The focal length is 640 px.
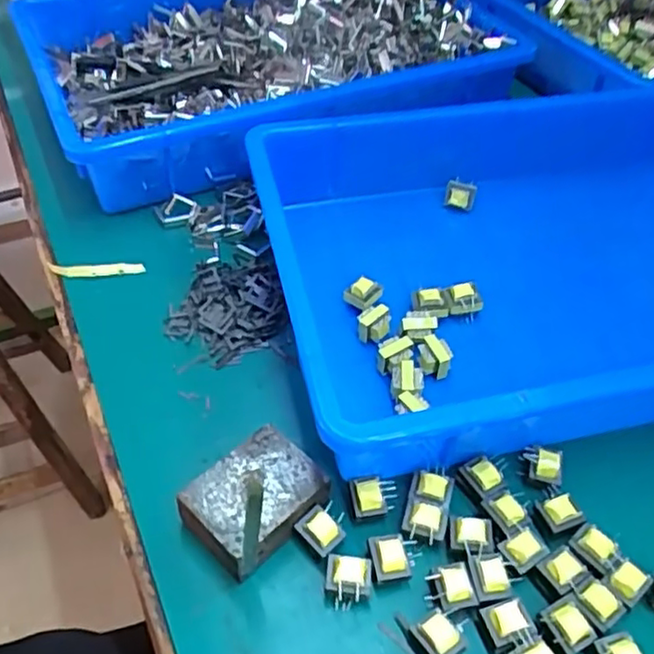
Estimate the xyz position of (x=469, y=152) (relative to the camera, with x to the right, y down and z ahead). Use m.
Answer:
(0.098, -0.121, 0.445)

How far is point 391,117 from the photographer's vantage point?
42.5cm

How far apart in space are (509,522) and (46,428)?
0.806 m

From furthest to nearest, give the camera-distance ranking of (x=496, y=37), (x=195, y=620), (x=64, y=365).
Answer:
1. (x=64, y=365)
2. (x=496, y=37)
3. (x=195, y=620)

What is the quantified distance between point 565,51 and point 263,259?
1.011 feet

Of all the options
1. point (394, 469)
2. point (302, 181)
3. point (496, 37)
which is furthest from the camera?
point (496, 37)

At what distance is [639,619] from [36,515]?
3.334 ft

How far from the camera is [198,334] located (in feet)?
1.237

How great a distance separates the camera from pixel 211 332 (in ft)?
1.229

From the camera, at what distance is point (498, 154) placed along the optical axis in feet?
1.462

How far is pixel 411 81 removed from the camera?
1.526ft

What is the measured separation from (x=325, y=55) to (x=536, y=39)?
0.547 feet

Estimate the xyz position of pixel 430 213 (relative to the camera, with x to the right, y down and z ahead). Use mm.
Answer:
(73, -81, 457)

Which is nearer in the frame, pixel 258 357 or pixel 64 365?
pixel 258 357

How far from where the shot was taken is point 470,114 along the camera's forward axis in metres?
0.425

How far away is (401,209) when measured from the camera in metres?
0.456

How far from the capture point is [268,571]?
0.289 metres

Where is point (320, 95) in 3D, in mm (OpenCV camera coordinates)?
(-4, -157, 436)

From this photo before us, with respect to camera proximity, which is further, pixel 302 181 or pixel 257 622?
pixel 302 181

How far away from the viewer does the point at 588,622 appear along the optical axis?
0.265 meters

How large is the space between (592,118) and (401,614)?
1.159 feet

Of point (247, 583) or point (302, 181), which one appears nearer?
point (247, 583)

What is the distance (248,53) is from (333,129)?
182 mm
